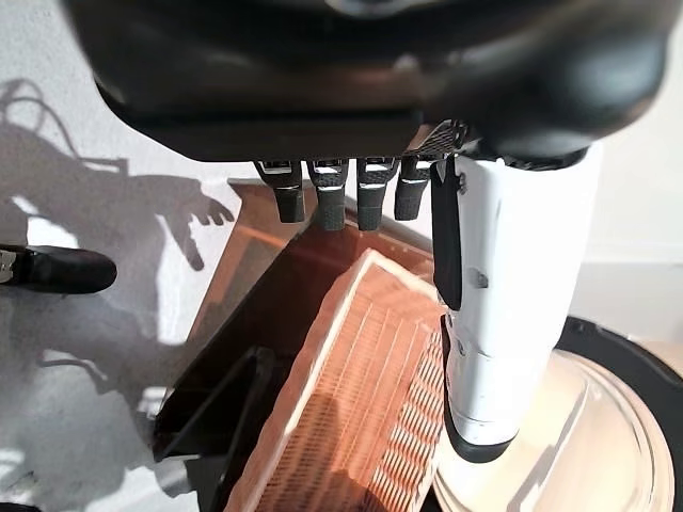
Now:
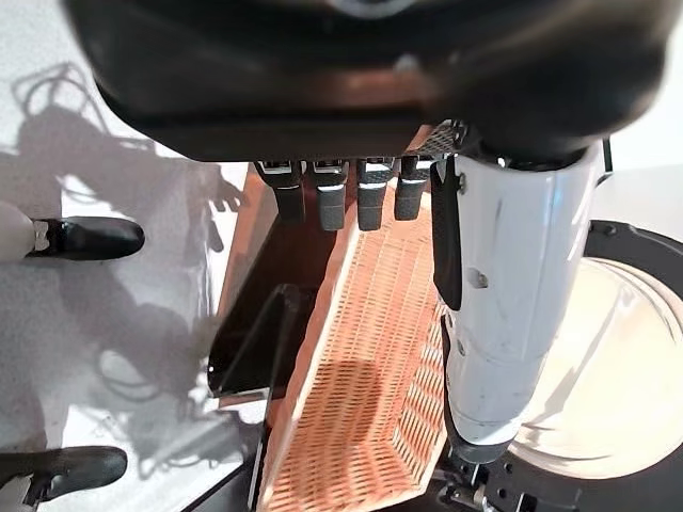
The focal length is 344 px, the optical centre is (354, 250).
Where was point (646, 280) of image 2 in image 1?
[610, 379]
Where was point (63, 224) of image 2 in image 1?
[31, 254]
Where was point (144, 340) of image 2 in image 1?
[91, 387]
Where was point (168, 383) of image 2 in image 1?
[107, 438]
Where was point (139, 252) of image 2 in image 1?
[106, 289]
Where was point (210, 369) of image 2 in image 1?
[158, 427]
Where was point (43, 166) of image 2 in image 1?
[24, 191]
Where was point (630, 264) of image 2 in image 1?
[595, 361]
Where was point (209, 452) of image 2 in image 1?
out of view
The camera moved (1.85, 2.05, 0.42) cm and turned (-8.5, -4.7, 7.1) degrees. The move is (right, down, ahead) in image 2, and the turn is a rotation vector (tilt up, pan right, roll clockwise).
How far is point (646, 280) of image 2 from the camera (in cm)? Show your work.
In image 1: (610, 379)
Lens distortion: small
Without the rotation = (610, 379) rotated by (8.5, 4.7, -7.1) degrees = (657, 296)
Disparity in y = 296 - 280 = 16 px
Pixels from centre = 296 - 250 = 46 px
Depth = (focal length * move down - pixels from centre * move ahead) / disparity = (344 * 2.05 - 46 * 0.42) / 16 = (705.2 - 19.32) / 16 = 685.88 / 16 = 42.9 cm
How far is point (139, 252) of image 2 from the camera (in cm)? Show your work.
In image 1: (106, 289)
Lens distortion: small
Without the rotation = (106, 289) rotated by (8.5, 4.7, -7.1) degrees = (152, 264)
Disparity in x = 152 - 139 = 13 px
Pixels from centre = 152 - 354 = -202 px
Depth = (focal length * move right - pixels from centre * move ahead) / disparity = (344 * 1.85 - (-202) * 0.42) / 13 = (636.4 - (-84.84)) / 13 = 721.24 / 13 = 55.5 cm
